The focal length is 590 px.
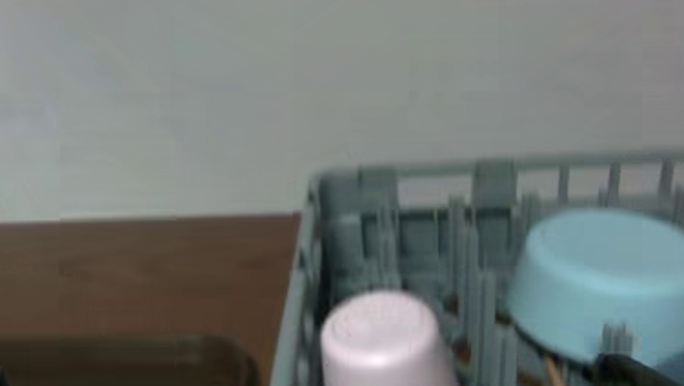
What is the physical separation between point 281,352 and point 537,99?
41.0 cm

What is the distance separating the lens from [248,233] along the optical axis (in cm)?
61.4

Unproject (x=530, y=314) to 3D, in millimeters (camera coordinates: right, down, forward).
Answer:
(111, 72, 362)

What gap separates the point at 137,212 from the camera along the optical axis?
666mm

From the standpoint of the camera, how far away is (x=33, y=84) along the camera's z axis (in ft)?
2.016

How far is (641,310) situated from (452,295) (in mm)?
163

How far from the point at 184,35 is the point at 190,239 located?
210mm

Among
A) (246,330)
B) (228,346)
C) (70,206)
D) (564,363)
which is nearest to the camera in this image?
(564,363)

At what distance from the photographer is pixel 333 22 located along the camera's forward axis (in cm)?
57.1

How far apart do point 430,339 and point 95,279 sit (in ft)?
1.274

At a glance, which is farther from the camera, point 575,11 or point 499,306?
point 575,11

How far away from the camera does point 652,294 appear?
325mm

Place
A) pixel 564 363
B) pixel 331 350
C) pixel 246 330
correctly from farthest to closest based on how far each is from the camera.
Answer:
pixel 246 330
pixel 564 363
pixel 331 350

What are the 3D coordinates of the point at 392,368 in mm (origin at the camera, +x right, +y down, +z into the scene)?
(22, 79, 268)

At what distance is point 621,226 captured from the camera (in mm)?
383

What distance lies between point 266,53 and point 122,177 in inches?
8.69

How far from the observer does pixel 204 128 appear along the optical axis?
622 millimetres

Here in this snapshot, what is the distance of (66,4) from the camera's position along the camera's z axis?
58.0 cm

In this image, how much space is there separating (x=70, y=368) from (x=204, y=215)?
0.264m

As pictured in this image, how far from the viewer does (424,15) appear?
0.563 m

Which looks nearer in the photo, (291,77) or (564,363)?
(564,363)

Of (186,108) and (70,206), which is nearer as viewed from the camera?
(186,108)

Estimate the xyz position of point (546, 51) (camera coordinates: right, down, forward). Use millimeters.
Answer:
(188, -131, 568)
